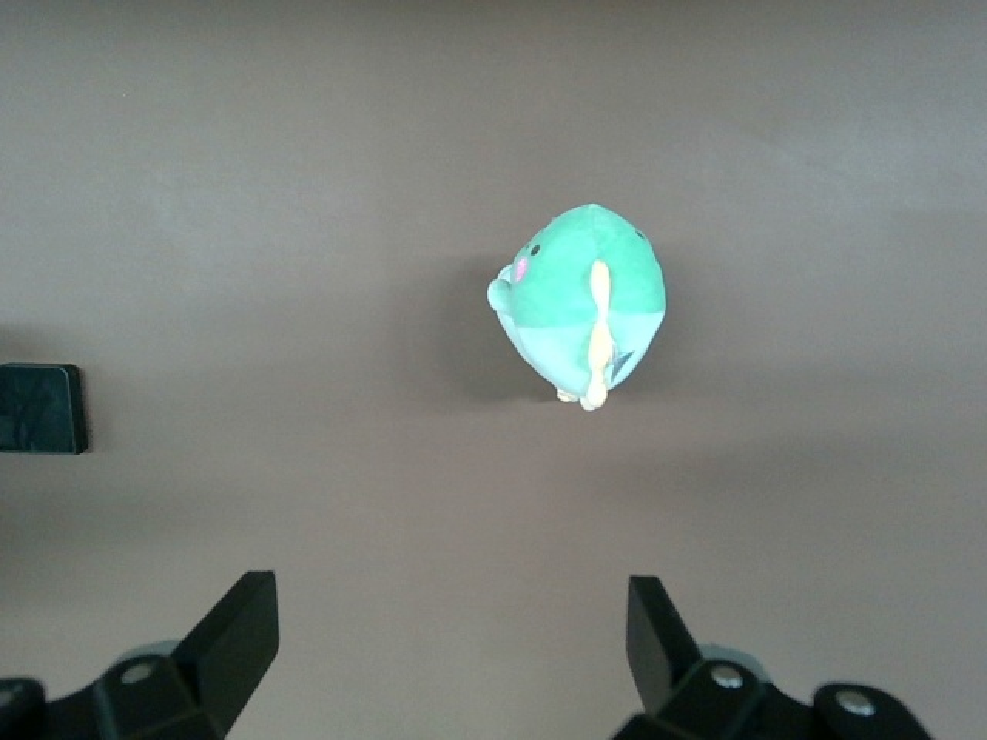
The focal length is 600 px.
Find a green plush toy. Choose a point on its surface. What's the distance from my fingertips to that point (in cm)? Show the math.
Where the fingertips would meet: pixel (458, 589), depth ≈ 16.4 cm
Green plush toy: pixel (577, 301), depth ≈ 36.7 cm
Forward = object depth − fingertip depth = 36.7 − 16.4 = 20.3 cm
Right of the fingertips ≈ 6.0 cm
Down from the fingertips ≈ -10.3 cm
Straight-line distance = √(forward² + right² + down²) = √(20.3² + 6.0² + (-10.3)²) = 23.5 cm
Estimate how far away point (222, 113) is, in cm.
51.8
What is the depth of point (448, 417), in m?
0.555
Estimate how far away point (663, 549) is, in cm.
57.1
